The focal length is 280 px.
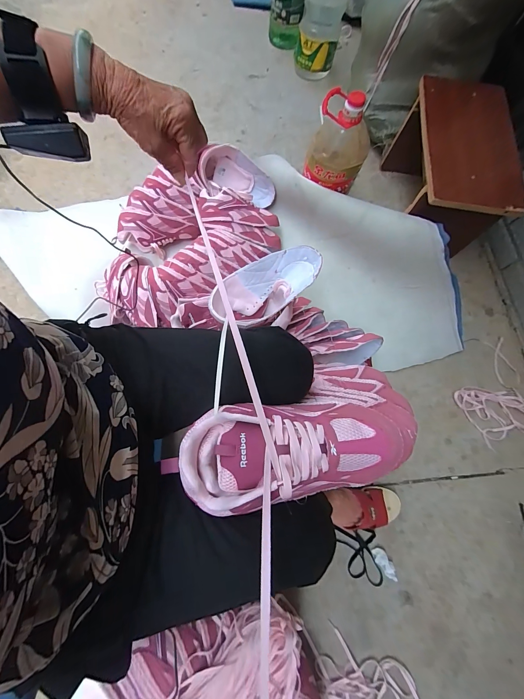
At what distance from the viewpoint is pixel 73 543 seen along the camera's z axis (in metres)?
0.24

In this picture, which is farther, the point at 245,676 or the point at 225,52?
the point at 225,52

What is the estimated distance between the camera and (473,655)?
0.70 meters

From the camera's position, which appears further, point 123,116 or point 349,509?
point 349,509

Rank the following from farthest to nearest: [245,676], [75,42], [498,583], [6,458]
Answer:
1. [498,583]
2. [245,676]
3. [75,42]
4. [6,458]

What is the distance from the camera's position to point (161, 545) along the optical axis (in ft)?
1.03

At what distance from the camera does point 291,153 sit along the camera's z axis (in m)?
1.04

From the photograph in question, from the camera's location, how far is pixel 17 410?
18.2cm

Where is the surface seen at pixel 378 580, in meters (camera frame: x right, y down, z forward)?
(0.265, 0.540, 0.725)

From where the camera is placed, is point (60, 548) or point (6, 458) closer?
point (6, 458)

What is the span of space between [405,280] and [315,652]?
0.95m

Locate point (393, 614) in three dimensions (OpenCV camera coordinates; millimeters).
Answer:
(292, 605, 713)

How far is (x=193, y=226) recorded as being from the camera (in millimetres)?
837

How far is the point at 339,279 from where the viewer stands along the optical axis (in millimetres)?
924

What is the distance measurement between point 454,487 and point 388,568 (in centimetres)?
26.9

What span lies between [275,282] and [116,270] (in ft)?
1.47

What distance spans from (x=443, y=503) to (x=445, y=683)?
348 millimetres

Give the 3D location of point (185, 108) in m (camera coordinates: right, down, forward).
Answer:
(-0.079, -0.246, 0.261)

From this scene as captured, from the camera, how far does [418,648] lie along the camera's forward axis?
69.6 centimetres

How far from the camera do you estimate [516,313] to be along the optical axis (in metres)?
0.92

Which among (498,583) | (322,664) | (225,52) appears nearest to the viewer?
(322,664)

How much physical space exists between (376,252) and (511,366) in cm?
51.1

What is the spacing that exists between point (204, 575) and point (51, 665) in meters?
0.15
